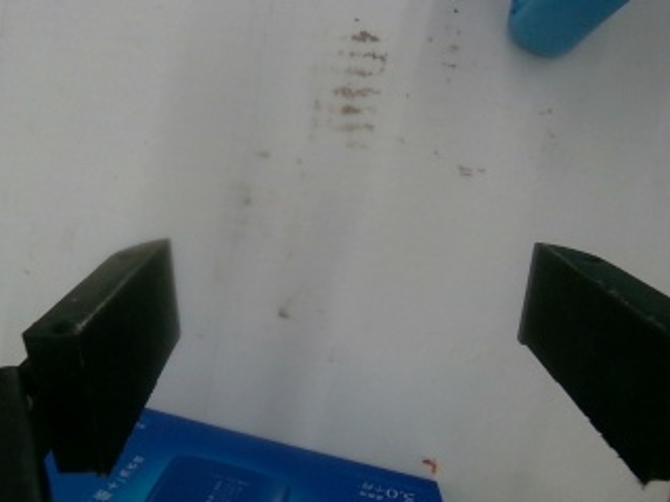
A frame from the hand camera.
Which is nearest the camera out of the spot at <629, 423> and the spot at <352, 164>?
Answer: spot at <629, 423>
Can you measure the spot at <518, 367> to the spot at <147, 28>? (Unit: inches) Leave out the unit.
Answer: 12.6
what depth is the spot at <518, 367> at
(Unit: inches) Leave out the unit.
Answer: 11.4
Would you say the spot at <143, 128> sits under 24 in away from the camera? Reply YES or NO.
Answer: YES.
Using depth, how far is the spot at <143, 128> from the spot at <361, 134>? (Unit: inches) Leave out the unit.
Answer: 5.6
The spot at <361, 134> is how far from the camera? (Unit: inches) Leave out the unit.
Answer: 11.2
